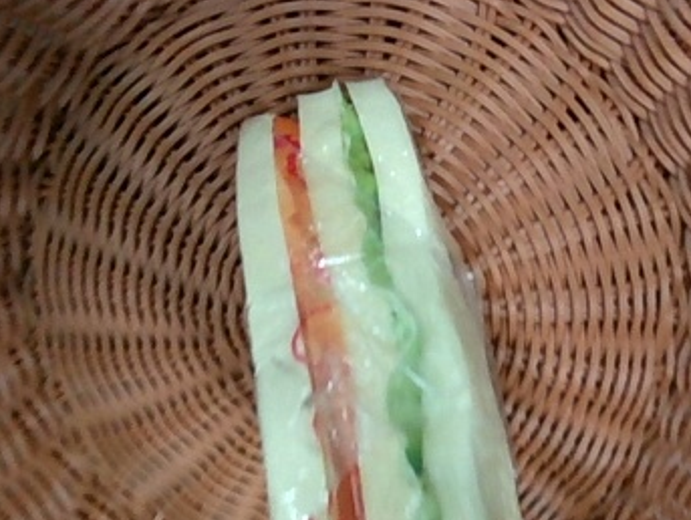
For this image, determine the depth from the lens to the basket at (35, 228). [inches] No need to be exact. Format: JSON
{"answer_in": 11}
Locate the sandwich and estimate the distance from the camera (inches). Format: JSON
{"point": [367, 410], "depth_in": 7}
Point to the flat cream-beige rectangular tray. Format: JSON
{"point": null}
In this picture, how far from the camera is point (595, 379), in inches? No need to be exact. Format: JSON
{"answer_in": 9}
